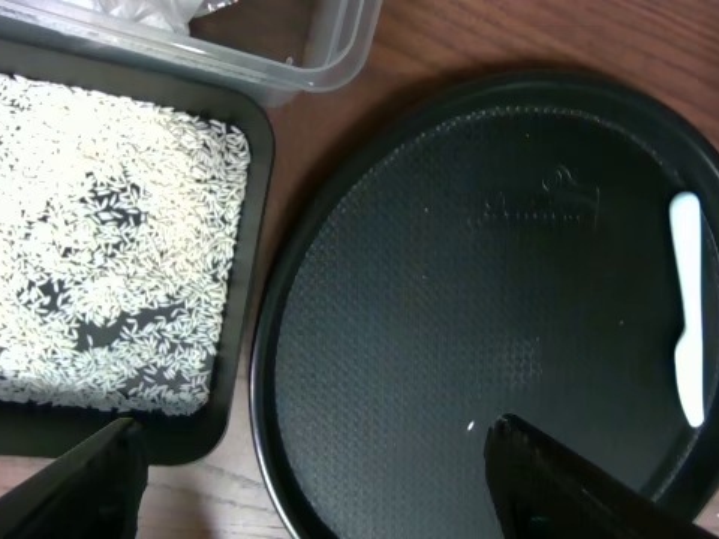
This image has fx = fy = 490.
Q1. Estimate the real-world distance between the rice-filled black tray at (158,330) and the spot at pixel (48,455).
A1. The distance from the rice-filled black tray at (158,330) to the spot at pixel (48,455) is 0.082 meters.

Q2. How far into the scene is the rice-filled black tray at (158,330), counting from the camera?
A2. Seen from the camera, the rice-filled black tray at (158,330) lies at a depth of 0.260 meters.

Q3. Can you tell if the spot at pixel (604,518) is closer to the camera than the spot at pixel (222,136)?
A3. Yes.

Q4. Find out if the spot at pixel (531,256) is farther than 0.4 meters from the camera
A4. No.

Q5. How far off is the spot at pixel (48,455) from whoever took this picture?
A5. Looking through the camera, the spot at pixel (48,455) is about 0.235 meters away.

Q6. What's the depth to the spot at pixel (327,446)?
A6. The spot at pixel (327,446) is at a depth of 0.297 meters.

Q7. Depth of the spot at pixel (223,418) from the viewer?
A7. Looking through the camera, the spot at pixel (223,418) is about 0.271 meters away.

Q8. What depth would a depth sensor at the camera report for the spot at pixel (285,355)?
A8. The spot at pixel (285,355) sits 0.281 meters from the camera.

